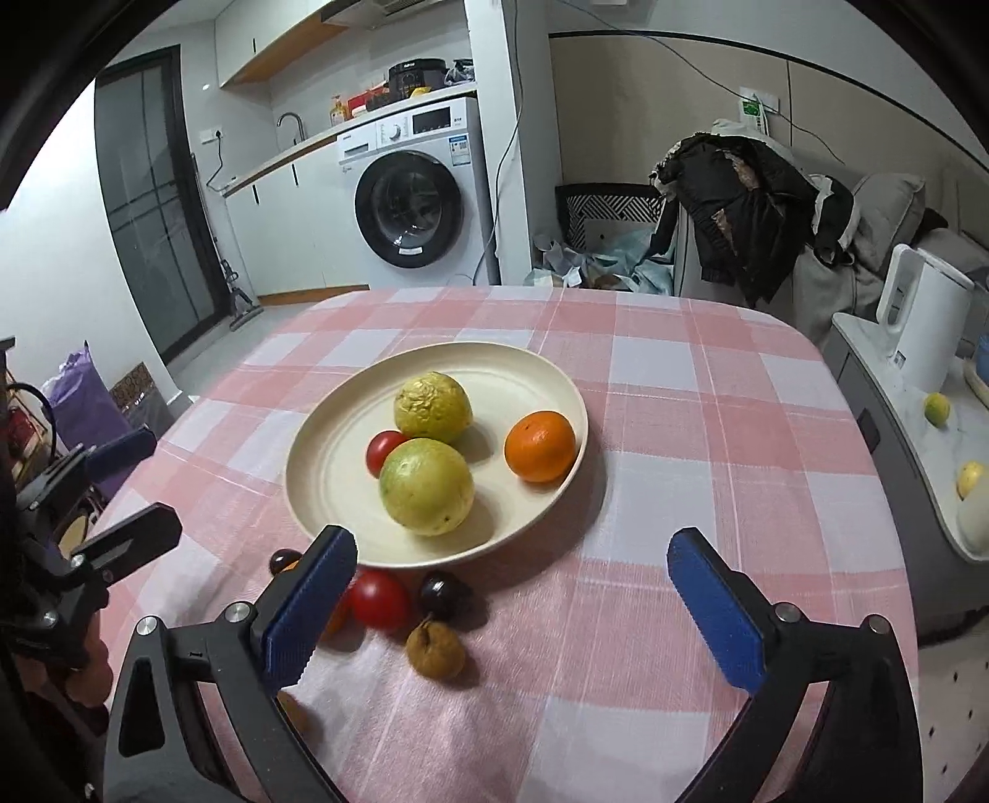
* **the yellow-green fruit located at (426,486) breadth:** 4.7 cm
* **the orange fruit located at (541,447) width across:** 3.7 cm
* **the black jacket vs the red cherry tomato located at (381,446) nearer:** the red cherry tomato
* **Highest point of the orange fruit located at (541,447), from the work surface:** 3.9 cm
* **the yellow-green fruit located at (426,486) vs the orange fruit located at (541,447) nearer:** the yellow-green fruit
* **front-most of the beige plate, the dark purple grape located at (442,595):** the dark purple grape
